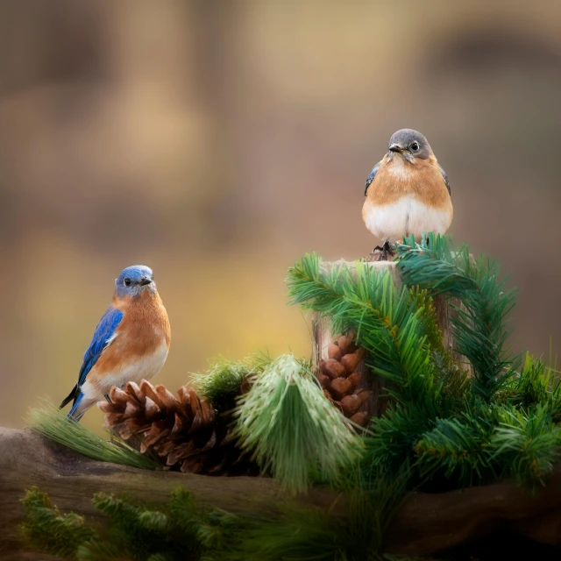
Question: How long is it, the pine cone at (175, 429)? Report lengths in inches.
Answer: 5.4 inches

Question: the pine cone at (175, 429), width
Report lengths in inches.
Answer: 2.5 inches

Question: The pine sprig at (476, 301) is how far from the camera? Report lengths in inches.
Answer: 36.2 inches

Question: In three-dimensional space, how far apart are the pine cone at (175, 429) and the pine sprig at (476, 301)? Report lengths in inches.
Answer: 10.7 inches

